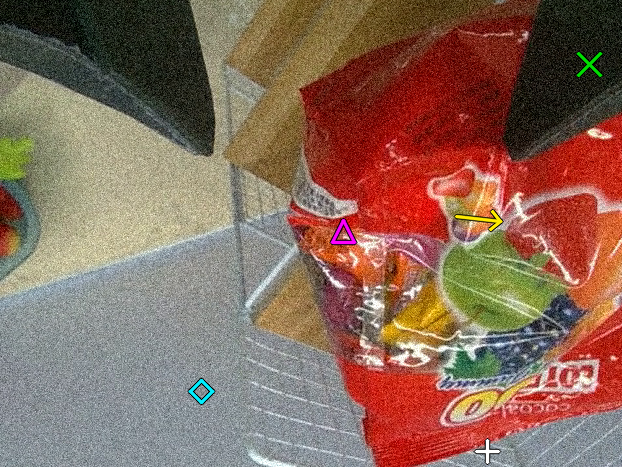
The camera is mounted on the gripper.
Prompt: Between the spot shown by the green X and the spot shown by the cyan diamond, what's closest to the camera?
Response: the spot shown by the green X

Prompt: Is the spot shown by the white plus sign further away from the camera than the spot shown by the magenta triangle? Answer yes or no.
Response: yes

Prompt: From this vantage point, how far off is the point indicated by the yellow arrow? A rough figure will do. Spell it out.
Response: fourteen centimetres

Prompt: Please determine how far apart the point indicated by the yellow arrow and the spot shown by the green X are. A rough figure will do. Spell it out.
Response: six centimetres

